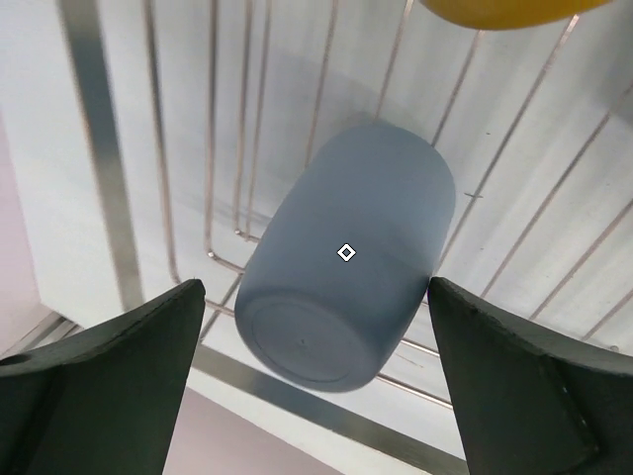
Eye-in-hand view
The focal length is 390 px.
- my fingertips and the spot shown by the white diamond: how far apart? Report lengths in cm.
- about 3.7cm
